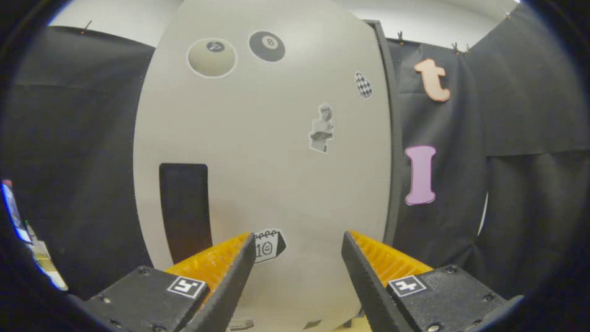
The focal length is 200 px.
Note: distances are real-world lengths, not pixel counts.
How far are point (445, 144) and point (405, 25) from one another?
2.638ft

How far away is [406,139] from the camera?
0.760 meters

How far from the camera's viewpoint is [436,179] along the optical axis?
2.370 ft

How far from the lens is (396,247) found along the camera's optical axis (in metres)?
0.778

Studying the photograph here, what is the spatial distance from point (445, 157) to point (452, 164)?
54 mm

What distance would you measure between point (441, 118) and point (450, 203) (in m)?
0.451

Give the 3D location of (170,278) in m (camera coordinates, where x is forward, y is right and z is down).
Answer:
(0.066, -0.059, 0.063)

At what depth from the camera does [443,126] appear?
2.294 ft

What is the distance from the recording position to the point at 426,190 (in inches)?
28.93

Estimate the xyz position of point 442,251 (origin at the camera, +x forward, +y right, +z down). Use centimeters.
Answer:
(70.2, 73.8, 50.5)

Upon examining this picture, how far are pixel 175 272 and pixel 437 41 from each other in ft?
4.411

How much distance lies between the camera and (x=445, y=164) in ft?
2.317

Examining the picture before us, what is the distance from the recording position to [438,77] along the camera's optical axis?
68.2cm

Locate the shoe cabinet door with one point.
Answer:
(268, 167)

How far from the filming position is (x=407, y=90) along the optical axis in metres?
0.744
